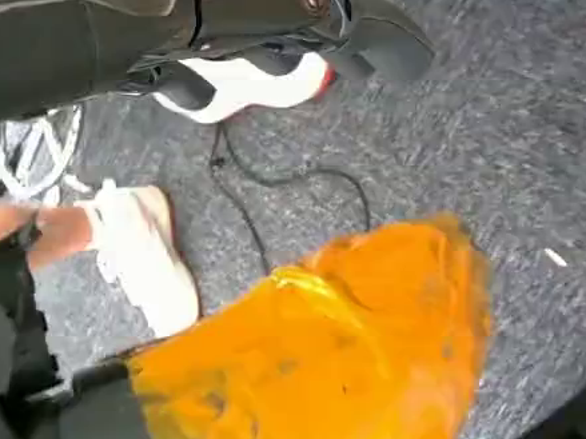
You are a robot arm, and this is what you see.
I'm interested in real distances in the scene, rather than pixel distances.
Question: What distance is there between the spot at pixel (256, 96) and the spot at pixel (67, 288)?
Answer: 0.563 meters.

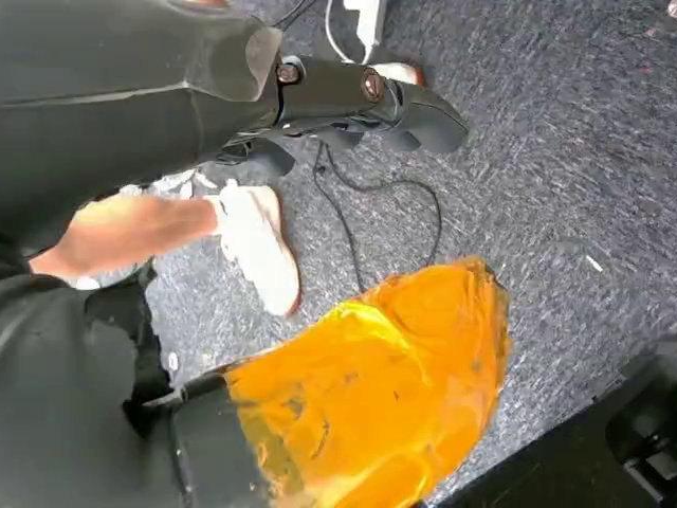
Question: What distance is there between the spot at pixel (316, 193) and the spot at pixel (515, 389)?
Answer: 0.488 meters.

